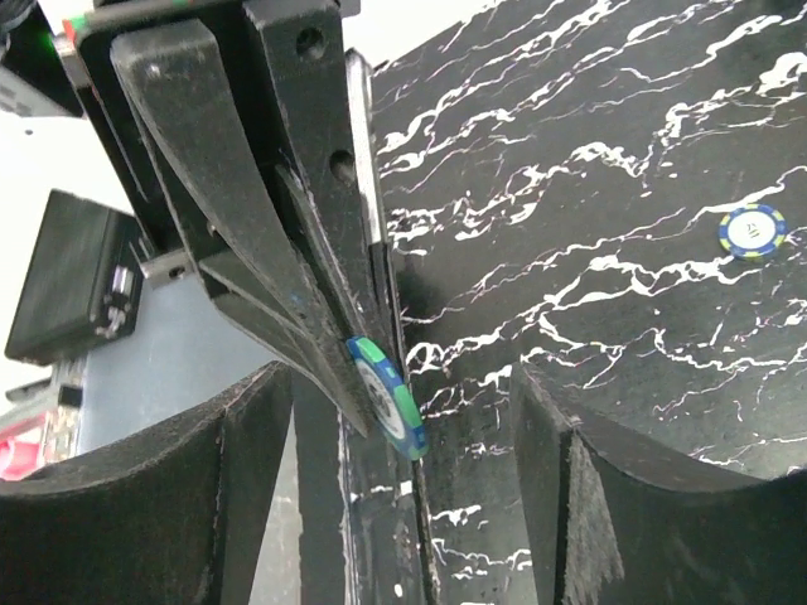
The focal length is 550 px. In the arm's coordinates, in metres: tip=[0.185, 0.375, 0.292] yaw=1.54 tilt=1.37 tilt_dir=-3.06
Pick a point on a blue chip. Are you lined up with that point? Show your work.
Blue chip: at (753, 230)
Going straight down, the gripper lands at: (400, 374)
Gap right in the image ≈ 0.121 m
Gap up in the image ≈ 0.159 m
Image right, in the arm's axes = (cos(yaw), sin(yaw)) = (cos(1.54), sin(1.54)) = (0.031, 1.000)
Image up, in the arm's axes = (-sin(yaw), cos(yaw)) = (-1.000, 0.031)
Move = gap right · image right + gap up · image up = 0.121 · (0.031, 1.000) + 0.159 · (-1.000, 0.031) = (-0.155, 0.126) m
Goal = tip + move = (0.185, 0.375) + (-0.155, 0.126) = (0.030, 0.501) m
Distance to move = √((-0.155)² + 0.126²) = 0.200 m
Lined up (within 0.02 m)? 0.200 ≥ 0.02, so no
